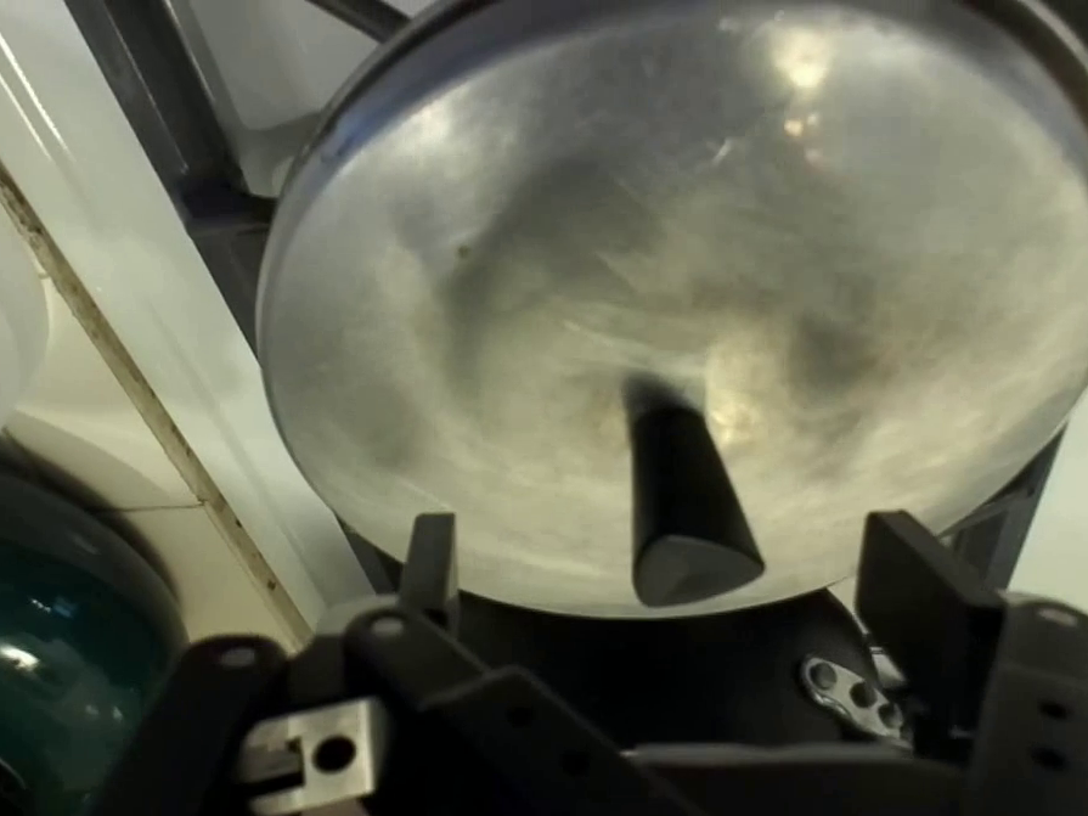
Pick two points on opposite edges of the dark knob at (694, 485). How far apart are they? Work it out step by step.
Physical size: about 3.4 cm
Edges: (691, 407), (699, 600)
Apparent size = sqrt((699 - 691)^2 + (600 - 407)^2) = 193 px
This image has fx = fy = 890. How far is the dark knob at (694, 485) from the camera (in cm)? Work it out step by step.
Depth = focal length * physical size / apparent size = 890 * 3.4 / 193 = 15.7 cm
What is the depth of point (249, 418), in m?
0.328
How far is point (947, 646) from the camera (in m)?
0.133
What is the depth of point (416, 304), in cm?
15.0
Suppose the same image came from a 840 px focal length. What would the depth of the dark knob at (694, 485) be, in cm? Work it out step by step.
Depth = focal length * physical size / apparent size = 840 * 3.4 / 193 = 14.8 cm
